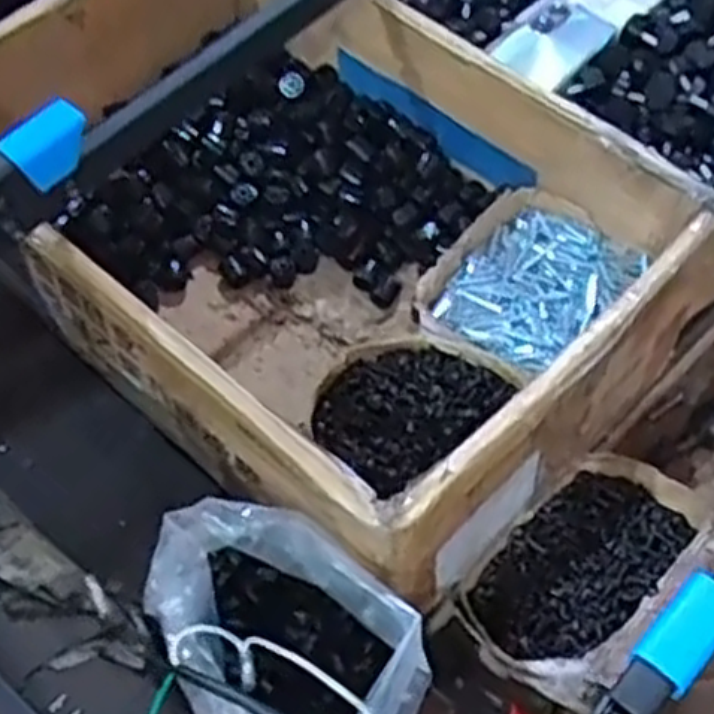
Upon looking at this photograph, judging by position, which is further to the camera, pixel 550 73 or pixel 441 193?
pixel 550 73

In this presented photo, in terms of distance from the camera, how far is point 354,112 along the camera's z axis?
37.80 inches

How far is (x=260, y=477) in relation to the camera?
2.252ft

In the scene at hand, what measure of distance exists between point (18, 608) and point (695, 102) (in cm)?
69.5

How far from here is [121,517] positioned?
818 mm

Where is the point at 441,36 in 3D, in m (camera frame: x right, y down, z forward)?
(0.066, -0.248, 0.841)

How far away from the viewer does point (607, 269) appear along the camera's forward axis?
0.825 m

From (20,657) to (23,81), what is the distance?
50.1cm

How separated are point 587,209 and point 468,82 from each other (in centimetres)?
13.8

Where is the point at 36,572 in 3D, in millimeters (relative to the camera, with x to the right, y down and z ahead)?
(-180, 122, 607)

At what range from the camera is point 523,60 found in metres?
1.029

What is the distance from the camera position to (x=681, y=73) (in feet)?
3.136

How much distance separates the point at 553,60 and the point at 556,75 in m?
0.014

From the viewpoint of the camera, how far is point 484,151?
2.972 ft

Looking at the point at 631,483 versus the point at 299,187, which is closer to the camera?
the point at 631,483

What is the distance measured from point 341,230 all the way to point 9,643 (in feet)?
1.574

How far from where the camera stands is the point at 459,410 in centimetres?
76.6

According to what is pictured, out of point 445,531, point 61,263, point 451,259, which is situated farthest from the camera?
point 451,259

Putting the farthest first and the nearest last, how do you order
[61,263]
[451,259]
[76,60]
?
1. [76,60]
2. [451,259]
3. [61,263]

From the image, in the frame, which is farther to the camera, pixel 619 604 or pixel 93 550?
pixel 93 550

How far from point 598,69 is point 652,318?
31.8cm

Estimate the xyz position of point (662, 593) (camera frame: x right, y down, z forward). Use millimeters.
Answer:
(192, 149, 675)

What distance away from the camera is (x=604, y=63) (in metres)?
0.956
